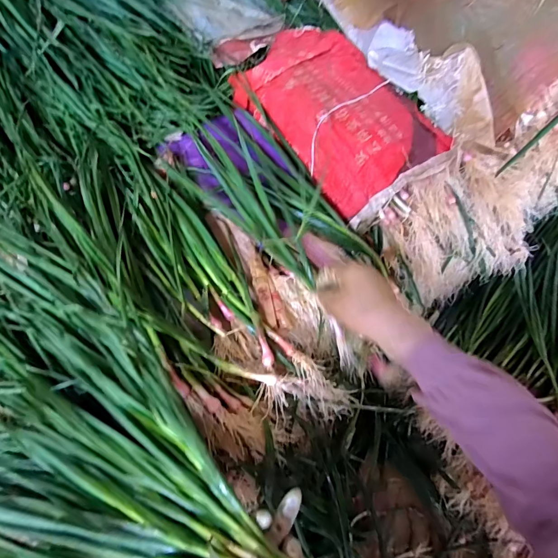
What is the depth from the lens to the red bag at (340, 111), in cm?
58.3
